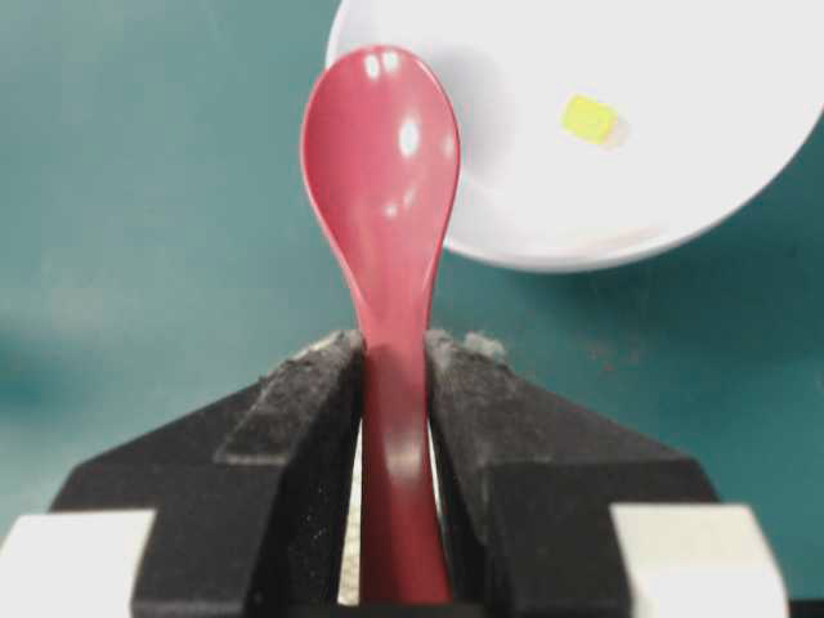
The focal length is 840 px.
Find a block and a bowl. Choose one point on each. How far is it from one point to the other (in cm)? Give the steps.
Block: pixel (590, 119), depth: about 27.9 cm
Bowl: pixel (607, 169), depth: about 28.6 cm
Difference across the image: about 1.7 cm
Depth difference = 28.6 - 27.9 = 0.7 cm
Straight-line distance = sqrt(difference across the image^2 + depth difference^2) = sqrt(1.7^2 + 0.7^2) = 1.8 cm
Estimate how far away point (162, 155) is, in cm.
35.0
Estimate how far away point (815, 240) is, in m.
0.279
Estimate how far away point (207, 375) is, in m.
0.307
